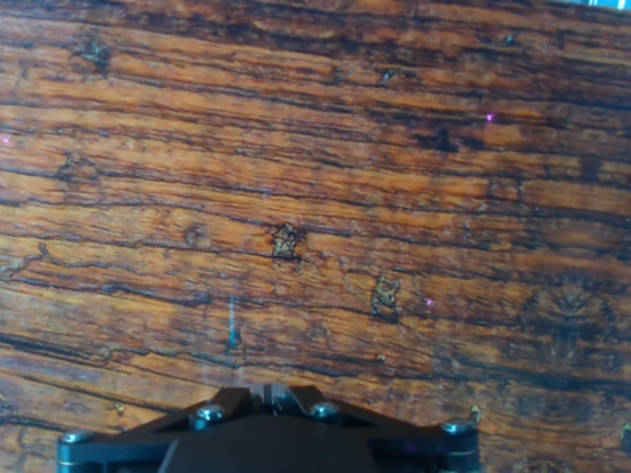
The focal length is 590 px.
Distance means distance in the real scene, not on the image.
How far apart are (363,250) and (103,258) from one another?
0.575 ft

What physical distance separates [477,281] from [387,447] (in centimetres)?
29.1

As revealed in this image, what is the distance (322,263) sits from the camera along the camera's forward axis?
15.81 inches

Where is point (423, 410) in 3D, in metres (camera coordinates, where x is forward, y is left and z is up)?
(0.411, -0.073, -0.118)

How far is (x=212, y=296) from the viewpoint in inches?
15.68

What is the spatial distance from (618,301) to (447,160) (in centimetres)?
14.9

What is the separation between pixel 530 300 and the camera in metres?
0.411

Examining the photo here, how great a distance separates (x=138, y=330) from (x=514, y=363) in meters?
0.255

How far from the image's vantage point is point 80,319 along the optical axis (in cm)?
39.4

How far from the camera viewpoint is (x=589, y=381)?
0.417 m

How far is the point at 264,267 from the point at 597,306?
225 mm

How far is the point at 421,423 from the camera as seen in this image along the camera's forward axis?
1.350 ft

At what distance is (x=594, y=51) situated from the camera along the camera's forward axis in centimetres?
40.5

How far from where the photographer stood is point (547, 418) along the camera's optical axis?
41.6 centimetres

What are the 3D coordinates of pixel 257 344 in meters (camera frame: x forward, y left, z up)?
(0.402, 0.040, -0.074)

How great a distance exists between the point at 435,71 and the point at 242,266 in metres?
0.182

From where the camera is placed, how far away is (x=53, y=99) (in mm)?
384

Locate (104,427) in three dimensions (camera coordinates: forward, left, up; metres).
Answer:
(0.399, 0.143, -0.130)
